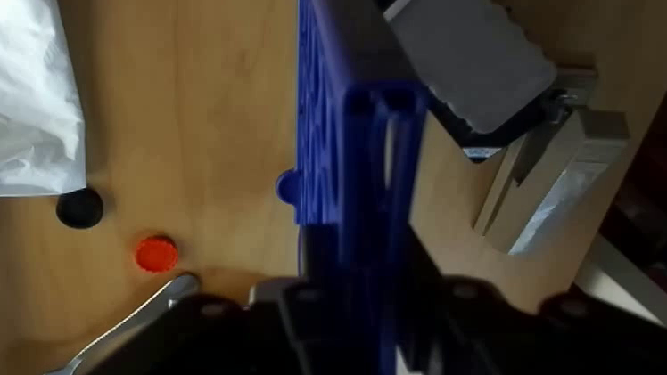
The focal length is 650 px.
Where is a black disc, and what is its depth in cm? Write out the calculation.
Location: (80, 208)
Edge pixels: (57, 216), (104, 203)
Span in pixels = √((104 - 57)² + (216 - 203)²) = 49 px
Real span ≈ 3.2 cm
Depth = focal length · real span / span in pixels = 650 · 3.2 / 49 = 42.4 cm
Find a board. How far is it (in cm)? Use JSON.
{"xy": [356, 41], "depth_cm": 14.5}
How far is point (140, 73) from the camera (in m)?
0.39
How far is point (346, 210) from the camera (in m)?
0.14
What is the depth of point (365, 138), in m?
0.13
